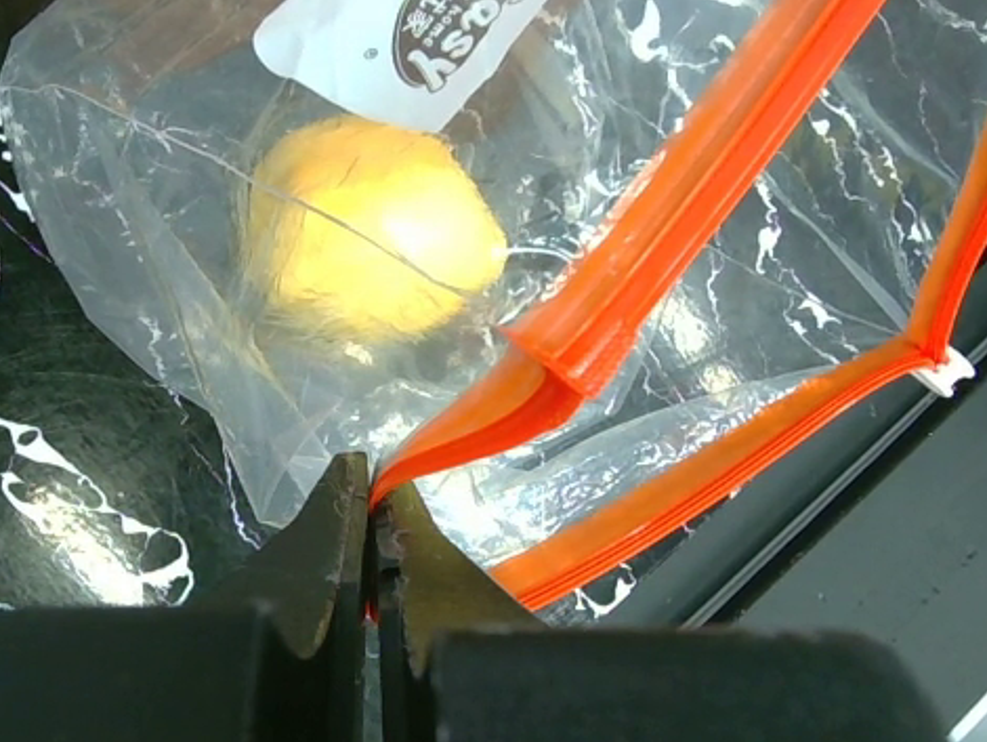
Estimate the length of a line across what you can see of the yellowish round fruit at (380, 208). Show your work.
True size ≈ 7.0 cm
Endpoints: (350, 337), (400, 128)
Size in the image = √((400 - 350)² + (337 - 128)²) = 215 px
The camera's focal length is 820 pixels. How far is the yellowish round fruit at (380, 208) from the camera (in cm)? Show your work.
Depth = focal length · true size / size in the image = 820 · 7.0 / 215 = 26.7 cm
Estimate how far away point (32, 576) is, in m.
0.287
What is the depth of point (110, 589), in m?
0.293
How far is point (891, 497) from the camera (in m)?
0.371
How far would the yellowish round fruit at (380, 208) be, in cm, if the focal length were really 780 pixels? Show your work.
Depth = focal length · true size / size in the image = 780 · 7.0 / 215 = 25.4 cm
